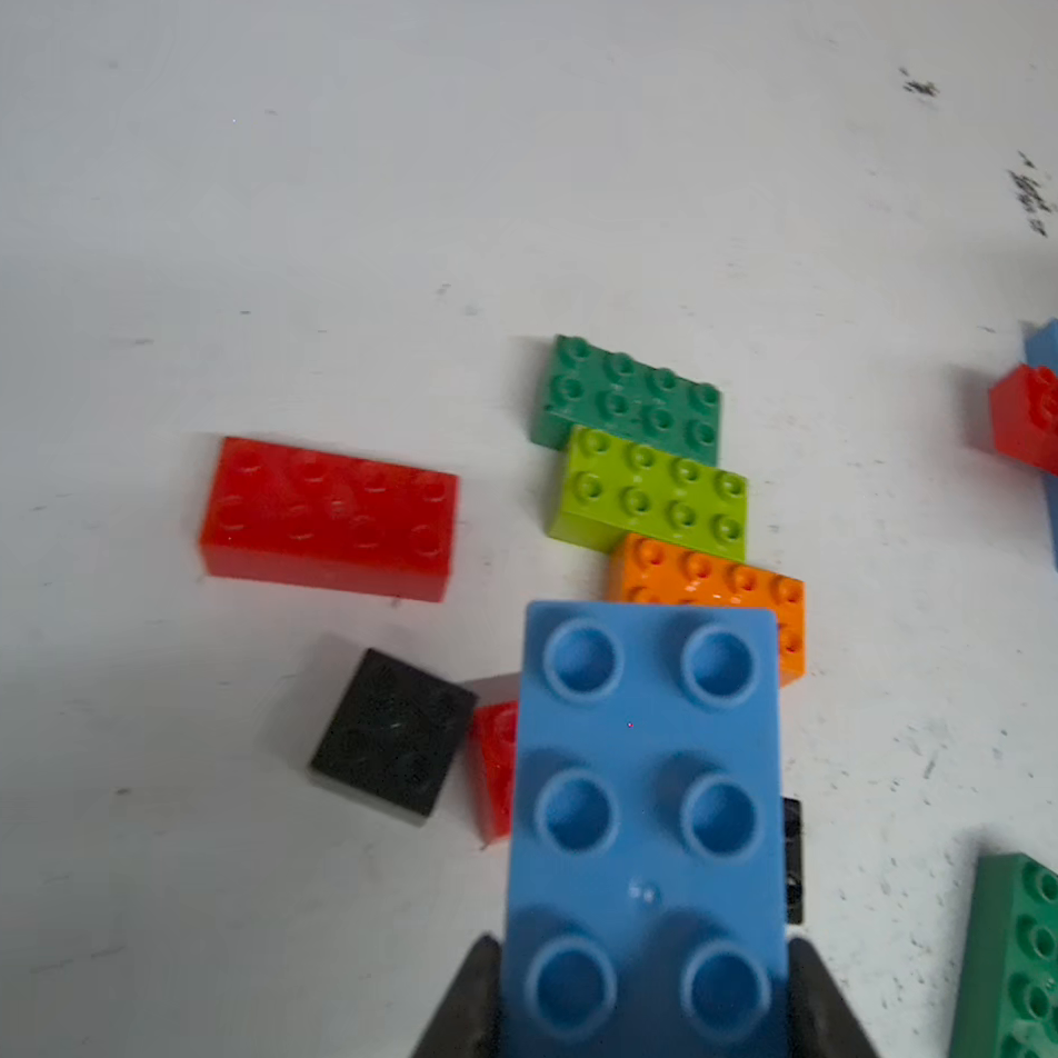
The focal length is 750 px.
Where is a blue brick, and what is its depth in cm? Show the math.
Position in the image: (646, 969)
Opposite edges: (508, 916), (784, 916)
Span in the image = 784 − 508 = 276 px
Physical span ≈ 3.1 cm
Distance = focal length × physical span ÷ span in the image = 750 × 3.1 ÷ 276 = 8.4 cm
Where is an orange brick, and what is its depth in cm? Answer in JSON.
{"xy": [668, 576], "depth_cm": 23.4}
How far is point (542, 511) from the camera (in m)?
0.25
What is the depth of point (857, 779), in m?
0.25
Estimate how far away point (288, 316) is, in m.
0.25
